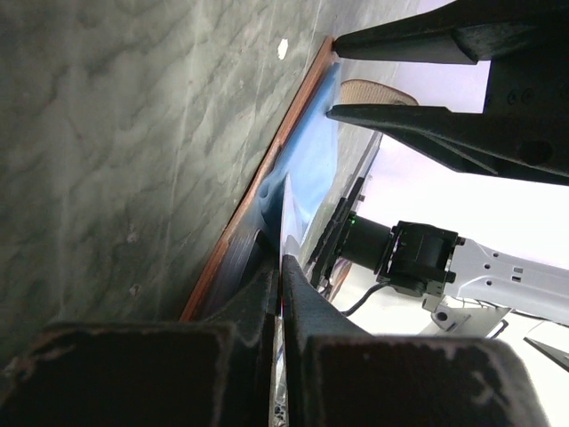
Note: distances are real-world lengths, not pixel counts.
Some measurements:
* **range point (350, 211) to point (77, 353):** 45.7 cm
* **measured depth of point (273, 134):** 13.0 cm
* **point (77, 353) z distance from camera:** 3.5 cm
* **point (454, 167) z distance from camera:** 17.8 cm
